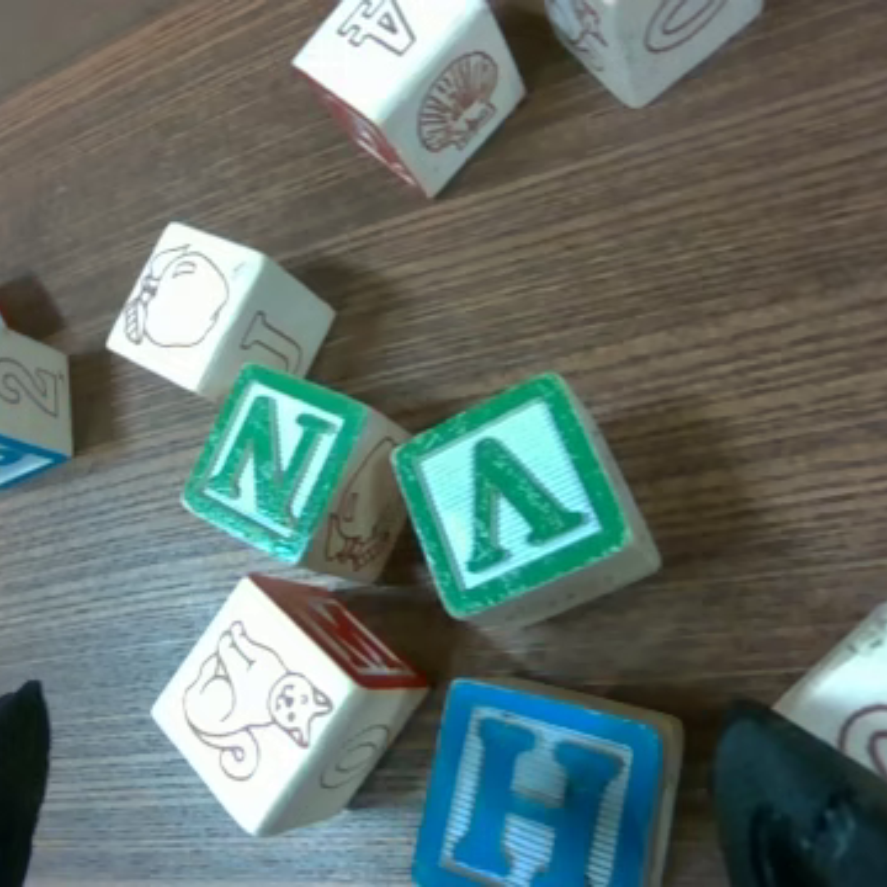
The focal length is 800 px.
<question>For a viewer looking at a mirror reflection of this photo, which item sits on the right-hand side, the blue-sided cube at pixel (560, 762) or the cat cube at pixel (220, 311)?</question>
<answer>The cat cube.</answer>
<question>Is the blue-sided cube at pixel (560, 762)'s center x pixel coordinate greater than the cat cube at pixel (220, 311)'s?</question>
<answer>Yes.</answer>
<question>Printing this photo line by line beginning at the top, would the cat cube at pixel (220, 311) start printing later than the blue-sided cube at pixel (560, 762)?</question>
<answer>No.</answer>
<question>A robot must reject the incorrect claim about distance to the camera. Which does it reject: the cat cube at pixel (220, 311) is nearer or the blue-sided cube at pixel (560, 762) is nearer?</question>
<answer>The cat cube is nearer.</answer>
